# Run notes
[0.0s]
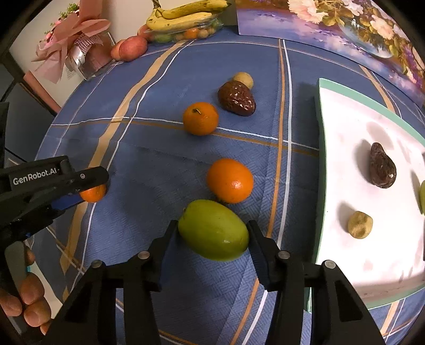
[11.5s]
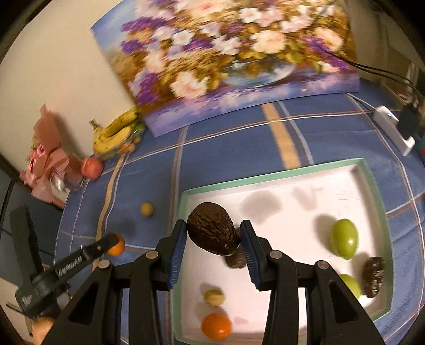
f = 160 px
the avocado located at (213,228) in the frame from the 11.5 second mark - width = 3cm
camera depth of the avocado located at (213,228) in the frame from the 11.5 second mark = 11cm
